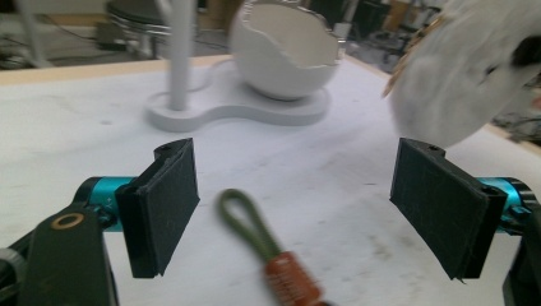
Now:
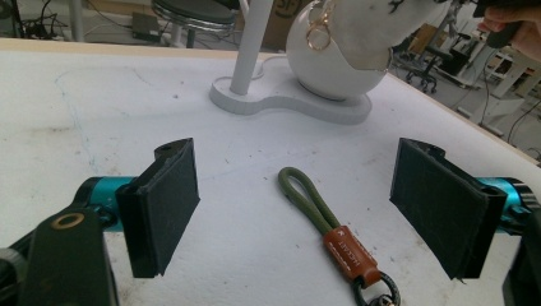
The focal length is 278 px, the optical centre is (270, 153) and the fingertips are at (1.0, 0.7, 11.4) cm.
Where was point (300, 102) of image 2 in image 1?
[249, 109]
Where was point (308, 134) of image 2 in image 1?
[258, 143]
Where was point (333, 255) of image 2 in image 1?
[272, 289]
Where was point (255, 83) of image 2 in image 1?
[200, 94]
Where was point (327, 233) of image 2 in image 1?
[268, 263]
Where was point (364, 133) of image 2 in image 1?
[321, 132]
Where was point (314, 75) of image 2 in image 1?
[262, 78]
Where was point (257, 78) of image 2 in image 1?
[201, 88]
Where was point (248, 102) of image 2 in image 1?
[186, 118]
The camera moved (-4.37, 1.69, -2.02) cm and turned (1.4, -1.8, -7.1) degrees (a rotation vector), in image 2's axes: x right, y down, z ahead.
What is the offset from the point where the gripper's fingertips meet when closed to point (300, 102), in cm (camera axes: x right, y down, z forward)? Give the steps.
Match in image 1: (249, 109)
Lens distortion: small
Without the rotation = (249, 109) rotated by (-1.4, 1.8, 7.1) degrees = (263, 114)
Shift in x = 263 − 300 = -37 px
Pixels from centre = 263 − 270 = -7 px
Depth = (focal length × move right − pixels from centre × move ahead) / shift = (278 × (-4.37) − (-7) × (-2.02)) / (-37) = (-1214.86 − 14.14) / (-37) = -1229 / (-37) = 33.2 cm
Right of the camera = (x − centre x) × depth / focal length = (300 − 270) × 33.2 / 278 = 3.6 cm
Down from the camera = (y − centre y) × depth / focal length = (102 − 153) × 33.2 / 278 = -6.1 cm
From the fingertips = (right, down, depth) − fingertips = (3.6, -6.1, 33.2) − (1.0, 0.7, 11.4) = (2.6, -6.8, 21.8) cm
Between the fingers? no
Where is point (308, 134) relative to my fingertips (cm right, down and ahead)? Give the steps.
Match in image 1: (258, 143)
Lens distortion: small
Without the rotation = (258, 143) rotated by (-1.4, 1.8, 7.1) degrees = (268, 149)
Shift in x = 268 − 308 = -40 px
Pixels from centre = 268 − 270 = -2 px
Depth = (focal length × move right − pixels from centre × move ahead) / shift = (278 × (-4.37) − (-2) × (-2.02)) / (-40) = (-1214.86 − 4.04) / (-40) = -1218.9 / (-40) = 30.5 cm
Right of the camera = (x − centre x) × depth / focal length = (308 − 270) × 30.5 / 278 = 4.2 cm
Down from the camera = (y − centre y) × depth / focal length = (134 − 153) × 30.5 / 278 = -2.1 cm
From the fingertips = (right, down, depth) − fingertips = (4.2, -2.1, 30.5) − (1.0, 0.7, 11.4) = (3.2, -2.8, 19.1) cm
Between the fingers? no
